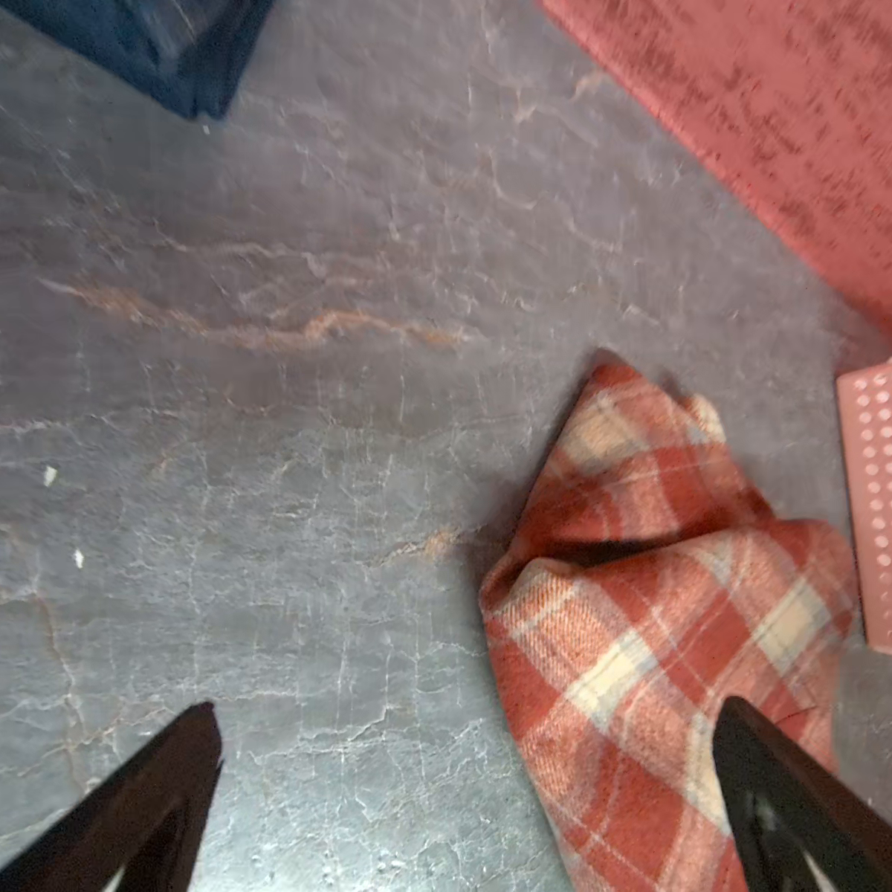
remaining stroke from the fingertips to the plaid skirt at [647, 618]: 11.0 centimeters
the plaid skirt at [647, 618] left or right of hand: right
